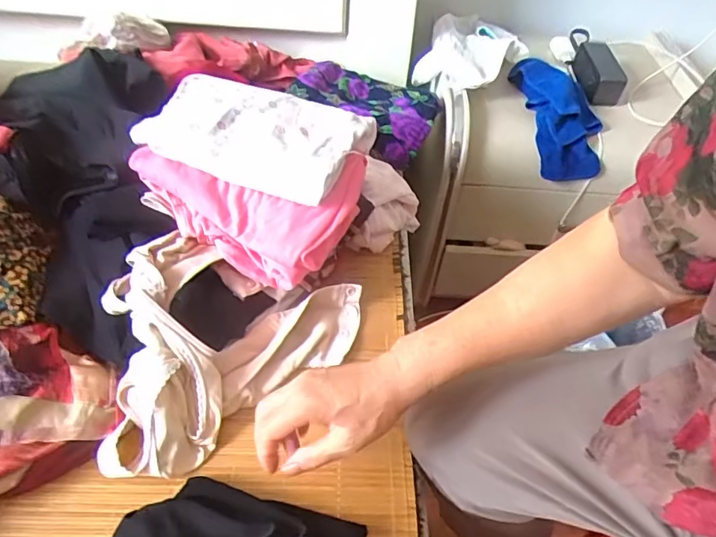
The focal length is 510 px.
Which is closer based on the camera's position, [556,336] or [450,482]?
[556,336]

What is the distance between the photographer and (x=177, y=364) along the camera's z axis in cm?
49.2

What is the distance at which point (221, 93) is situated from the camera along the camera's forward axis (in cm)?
60.6

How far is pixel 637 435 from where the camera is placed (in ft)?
1.336

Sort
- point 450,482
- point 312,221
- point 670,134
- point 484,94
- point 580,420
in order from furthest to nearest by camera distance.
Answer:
point 484,94 > point 312,221 > point 450,482 > point 580,420 > point 670,134

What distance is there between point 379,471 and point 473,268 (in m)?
0.589

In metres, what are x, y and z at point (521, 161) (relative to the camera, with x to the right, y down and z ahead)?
(0.271, -0.177, 0.853)

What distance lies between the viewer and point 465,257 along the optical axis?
3.243 ft

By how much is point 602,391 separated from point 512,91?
0.639 meters

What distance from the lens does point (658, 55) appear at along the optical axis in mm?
1054

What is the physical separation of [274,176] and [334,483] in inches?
12.79

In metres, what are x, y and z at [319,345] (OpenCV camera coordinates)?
(-0.044, 0.087, 0.575)

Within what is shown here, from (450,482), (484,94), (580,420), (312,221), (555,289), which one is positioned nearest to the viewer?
(555,289)

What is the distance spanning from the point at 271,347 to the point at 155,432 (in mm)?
147

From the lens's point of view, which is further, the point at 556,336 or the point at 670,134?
the point at 556,336

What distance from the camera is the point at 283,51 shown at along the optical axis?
0.984m

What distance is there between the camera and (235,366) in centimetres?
54.4

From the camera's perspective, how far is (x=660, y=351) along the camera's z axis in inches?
16.77

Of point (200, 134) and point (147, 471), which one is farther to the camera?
point (200, 134)

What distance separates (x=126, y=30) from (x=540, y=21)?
1050mm

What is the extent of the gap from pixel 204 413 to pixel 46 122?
0.468m

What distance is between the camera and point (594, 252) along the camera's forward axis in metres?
0.374

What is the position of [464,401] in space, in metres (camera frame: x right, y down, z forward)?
(0.097, 0.121, 0.468)
